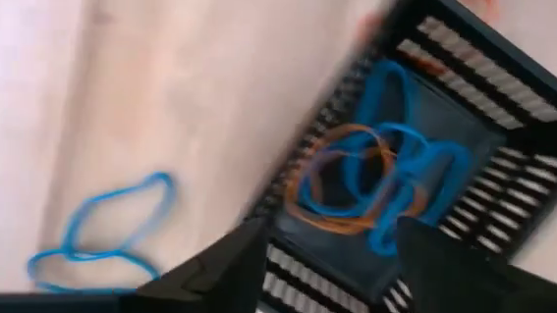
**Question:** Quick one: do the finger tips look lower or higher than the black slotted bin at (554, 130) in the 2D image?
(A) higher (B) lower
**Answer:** (B) lower

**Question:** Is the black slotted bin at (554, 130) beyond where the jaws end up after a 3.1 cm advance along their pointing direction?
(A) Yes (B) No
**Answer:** (A) Yes

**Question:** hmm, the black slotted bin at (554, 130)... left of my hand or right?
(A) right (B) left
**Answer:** (A) right

